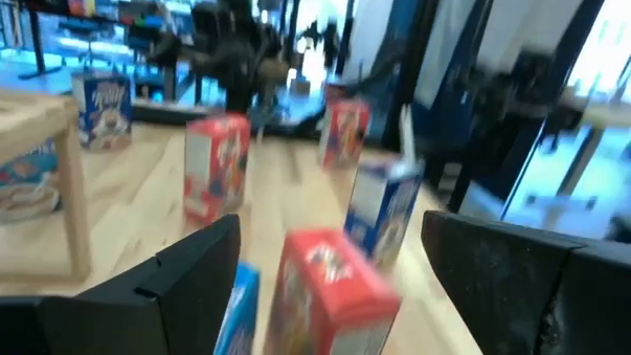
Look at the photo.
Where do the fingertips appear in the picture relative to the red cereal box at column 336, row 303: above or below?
above
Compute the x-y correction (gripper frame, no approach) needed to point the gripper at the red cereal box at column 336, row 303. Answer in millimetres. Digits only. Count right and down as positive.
9, 70
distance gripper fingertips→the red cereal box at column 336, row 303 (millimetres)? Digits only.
84
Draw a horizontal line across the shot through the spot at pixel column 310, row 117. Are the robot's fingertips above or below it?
below
